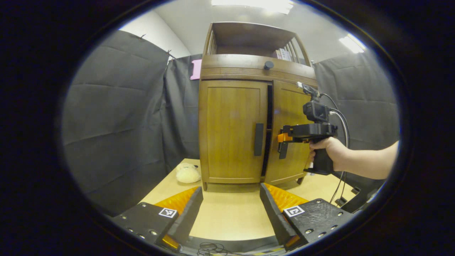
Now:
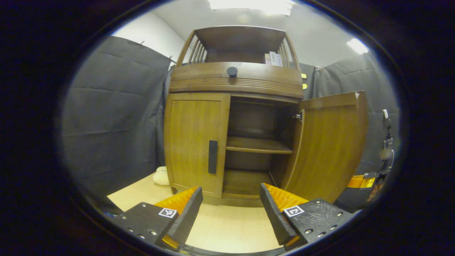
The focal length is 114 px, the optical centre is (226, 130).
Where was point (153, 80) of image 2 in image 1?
[154, 75]
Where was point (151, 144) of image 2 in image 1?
[158, 141]
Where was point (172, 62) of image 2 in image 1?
[170, 56]
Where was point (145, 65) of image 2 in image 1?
[146, 59]
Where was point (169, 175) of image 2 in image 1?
[203, 167]
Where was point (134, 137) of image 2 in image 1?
[140, 135]
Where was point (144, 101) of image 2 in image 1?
[147, 96]
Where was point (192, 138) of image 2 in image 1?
[233, 124]
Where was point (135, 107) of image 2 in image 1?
[139, 103]
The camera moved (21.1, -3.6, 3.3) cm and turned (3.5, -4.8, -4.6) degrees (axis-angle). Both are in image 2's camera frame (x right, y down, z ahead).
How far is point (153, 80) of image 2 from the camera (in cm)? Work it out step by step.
In image 1: (154, 75)
Lens distortion: too large to triangulate
Estimated depth ≈ 106.2 cm
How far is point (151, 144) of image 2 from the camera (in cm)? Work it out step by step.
In image 1: (158, 141)
Lens distortion: too large to triangulate
Estimated depth ≈ 112.4 cm
